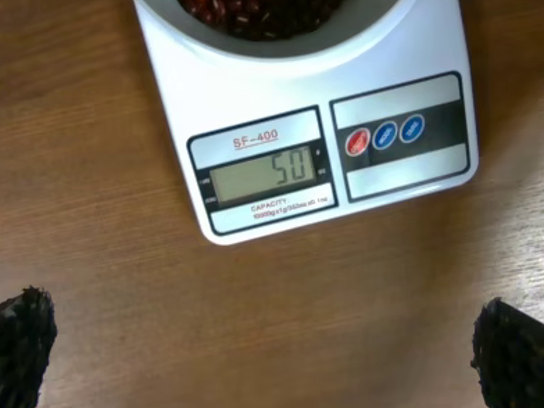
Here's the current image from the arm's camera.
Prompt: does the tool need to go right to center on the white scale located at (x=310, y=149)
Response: Yes.

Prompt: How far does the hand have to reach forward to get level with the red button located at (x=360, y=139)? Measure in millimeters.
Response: 142mm from the fingertips.

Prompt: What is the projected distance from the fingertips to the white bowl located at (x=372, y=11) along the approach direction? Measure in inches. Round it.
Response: Estimated 4in.

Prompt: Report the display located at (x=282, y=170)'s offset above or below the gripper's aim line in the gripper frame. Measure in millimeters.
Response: It's 33mm down.

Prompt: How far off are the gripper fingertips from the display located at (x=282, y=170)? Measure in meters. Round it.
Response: 0.14m in a straight line.

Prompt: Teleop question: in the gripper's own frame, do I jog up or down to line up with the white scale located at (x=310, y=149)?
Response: Move down.

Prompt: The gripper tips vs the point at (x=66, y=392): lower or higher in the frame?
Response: The gripper tips are higher in the frame.

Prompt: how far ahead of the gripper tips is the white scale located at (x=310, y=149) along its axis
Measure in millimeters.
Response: 139mm or so.

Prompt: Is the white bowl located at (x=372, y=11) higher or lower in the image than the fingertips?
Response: The white bowl located at (x=372, y=11) is higher in the image.

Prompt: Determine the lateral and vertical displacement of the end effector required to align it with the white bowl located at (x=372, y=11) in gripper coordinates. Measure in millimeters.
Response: Move the gripper 37mm right and 49mm up.

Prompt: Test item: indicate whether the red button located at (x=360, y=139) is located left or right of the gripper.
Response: Right for the red button located at (x=360, y=139).

